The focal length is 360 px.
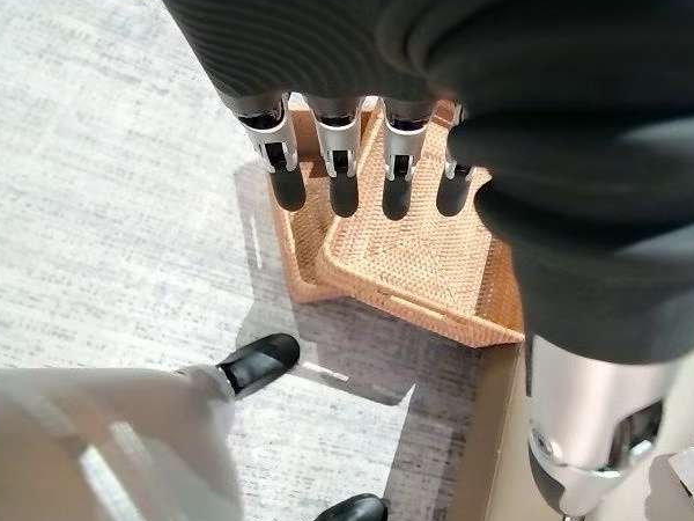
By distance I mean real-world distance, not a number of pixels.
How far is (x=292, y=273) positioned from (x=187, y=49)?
0.46 metres

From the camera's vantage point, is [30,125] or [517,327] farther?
[30,125]

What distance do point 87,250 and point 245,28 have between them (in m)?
0.60

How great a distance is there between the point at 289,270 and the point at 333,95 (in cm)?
46.6

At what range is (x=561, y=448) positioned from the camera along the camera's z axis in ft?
0.21

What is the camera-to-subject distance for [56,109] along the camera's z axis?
23.63 inches

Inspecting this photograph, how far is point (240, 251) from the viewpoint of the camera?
603mm

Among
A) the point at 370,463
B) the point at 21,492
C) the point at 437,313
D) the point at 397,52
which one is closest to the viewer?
the point at 397,52

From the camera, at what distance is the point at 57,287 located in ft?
1.74

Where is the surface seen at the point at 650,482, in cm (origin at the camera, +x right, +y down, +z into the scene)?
(29.1, 21.2, 31.4)

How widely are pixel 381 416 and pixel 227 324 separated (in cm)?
29.3

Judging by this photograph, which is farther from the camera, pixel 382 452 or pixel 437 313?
pixel 382 452

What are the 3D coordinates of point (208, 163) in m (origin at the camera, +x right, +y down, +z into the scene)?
(-0.232, -0.162, 0.633)

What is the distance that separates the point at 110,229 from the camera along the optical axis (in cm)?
56.7

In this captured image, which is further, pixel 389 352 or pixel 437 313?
pixel 389 352

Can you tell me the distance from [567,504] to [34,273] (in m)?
0.67

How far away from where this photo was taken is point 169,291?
56.1cm

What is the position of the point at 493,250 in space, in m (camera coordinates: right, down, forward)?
(0.232, -0.015, 0.556)

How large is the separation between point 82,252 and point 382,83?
611 mm

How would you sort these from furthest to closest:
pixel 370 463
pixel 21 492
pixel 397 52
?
pixel 370 463
pixel 21 492
pixel 397 52

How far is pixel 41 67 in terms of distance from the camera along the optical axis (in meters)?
0.61

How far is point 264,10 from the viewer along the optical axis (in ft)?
0.22

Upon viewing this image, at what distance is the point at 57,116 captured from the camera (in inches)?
23.53
